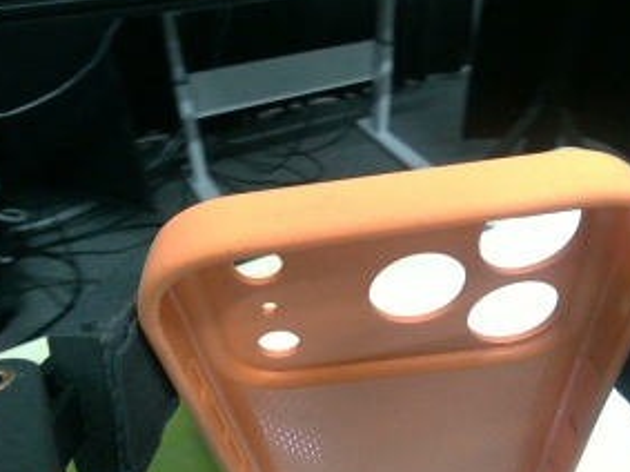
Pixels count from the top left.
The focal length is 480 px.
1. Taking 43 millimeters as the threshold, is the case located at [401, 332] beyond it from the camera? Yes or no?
Yes
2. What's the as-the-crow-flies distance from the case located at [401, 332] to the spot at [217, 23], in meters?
1.799
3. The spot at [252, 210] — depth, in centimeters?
6.7
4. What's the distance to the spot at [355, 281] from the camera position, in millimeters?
77
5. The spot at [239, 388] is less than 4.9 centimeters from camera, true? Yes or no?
No
